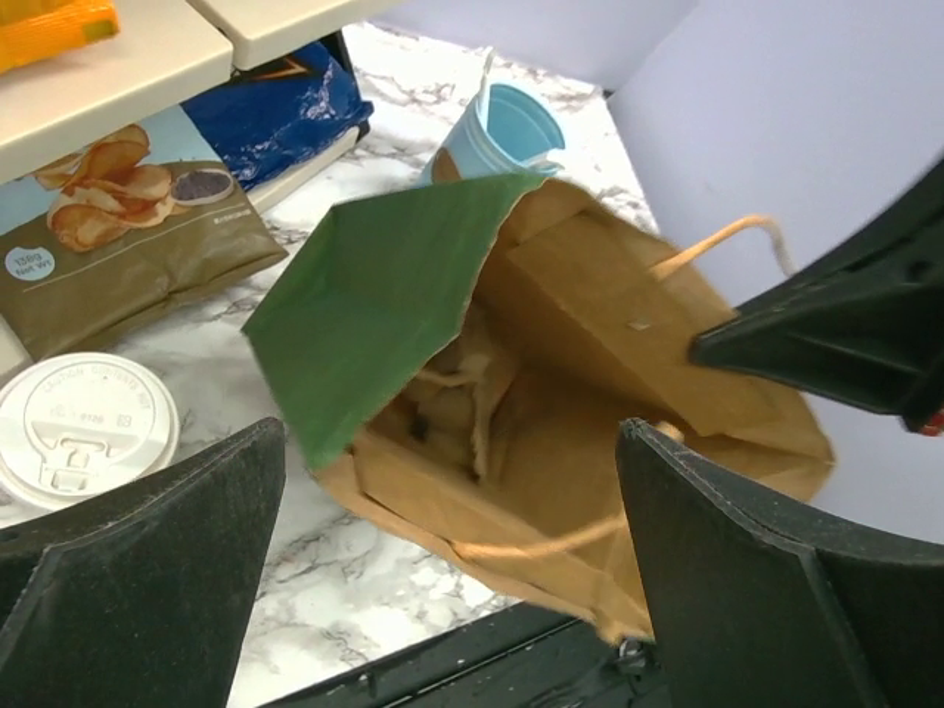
<question>Project the fingertip-to-paper bag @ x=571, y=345 vector onto the approach axis: how long is it (mm)? Reply in plain English.</question>
<answer>For the fingertips to be even with the paper bag, the arm must advance 107 millimetres.</answer>
<question>Project the fingertip-to-round white lid vector onto the approach axis: how long is it (mm)? Reply in plain English.</question>
<answer>For the fingertips to be even with the round white lid, the arm must advance 91 millimetres.</answer>
<question>Please check if the fingers are aligned to the paper bag within 43 millimetres. Reply YES or NO.</question>
<answer>NO</answer>
<question>How should I move, left or right, to get my gripper in line with the round white lid? Reply in plain English.</question>
<answer>Horizontally, the round white lid is offset from the gripper to the left.</answer>
